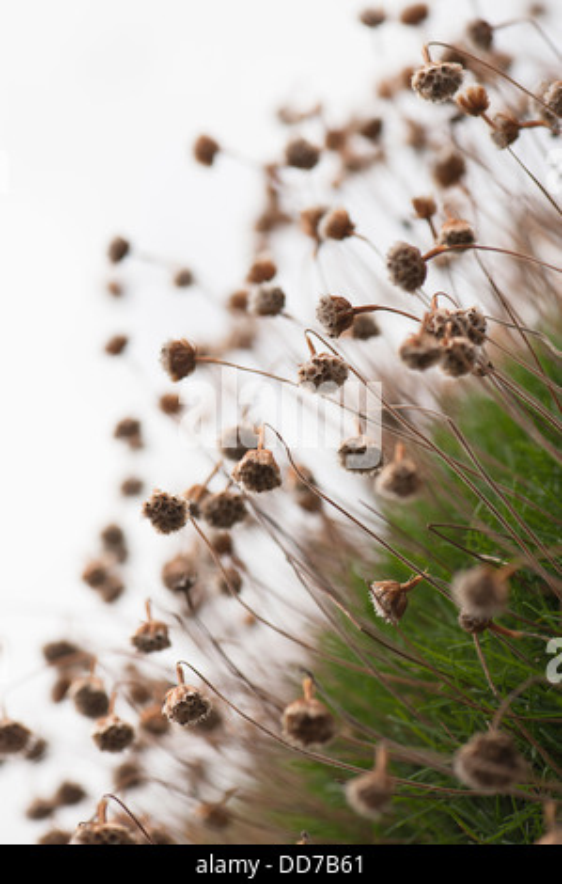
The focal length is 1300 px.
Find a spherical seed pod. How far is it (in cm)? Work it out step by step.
Position in the image: (489, 762)
Endpoints: (453, 757), (529, 770)
Apparent size = sqrt((529 - 453)^2 + (770 - 757)^2) = 77 px
Actual size: about 1.9 cm
Depth = focal length * actual size / apparent size = 1300 * 1.9 / 77 = 32.1 cm
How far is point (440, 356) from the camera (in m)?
0.362
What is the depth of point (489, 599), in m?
0.320
